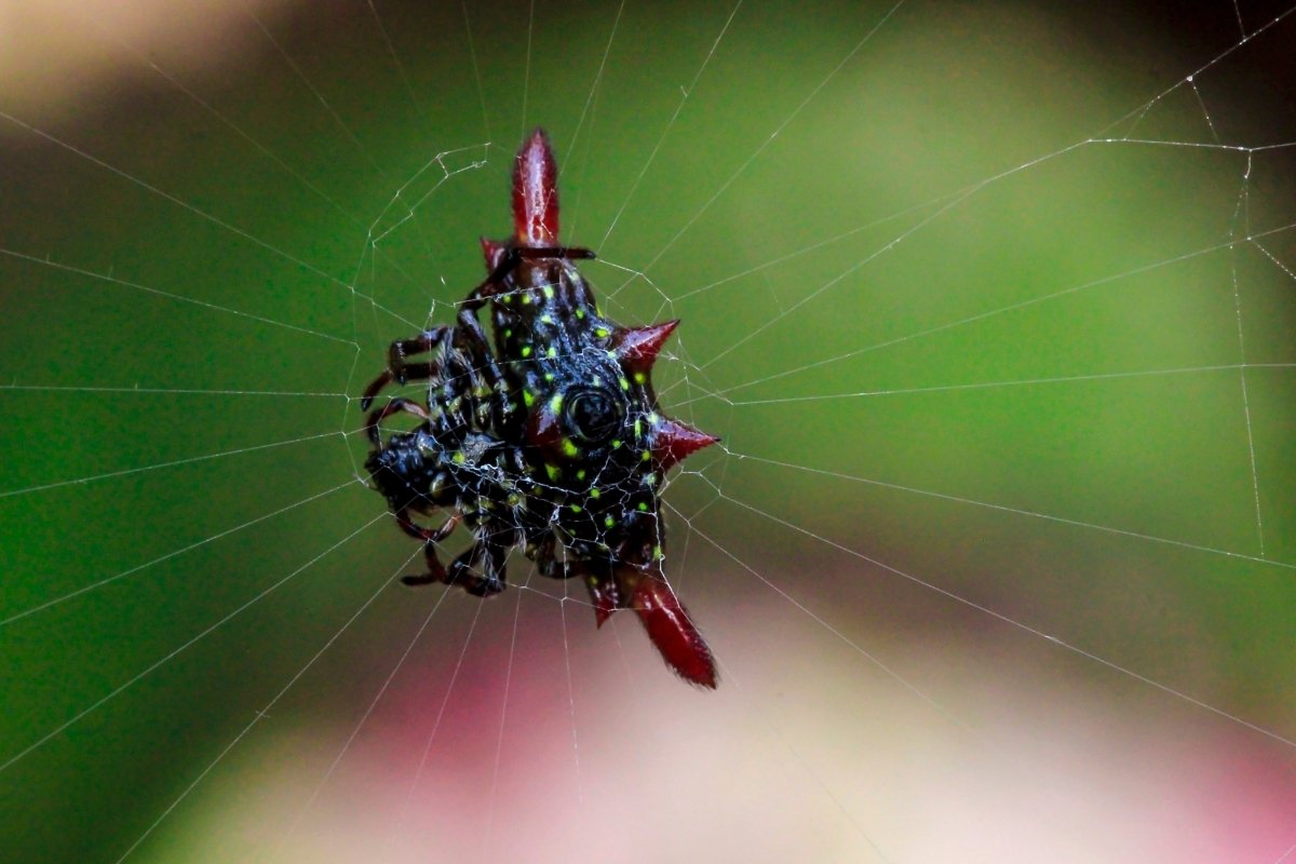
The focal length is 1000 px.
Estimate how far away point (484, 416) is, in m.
0.022
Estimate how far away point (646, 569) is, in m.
0.022
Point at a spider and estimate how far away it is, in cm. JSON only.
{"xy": [539, 432], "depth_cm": 2.0}
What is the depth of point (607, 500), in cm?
2.1
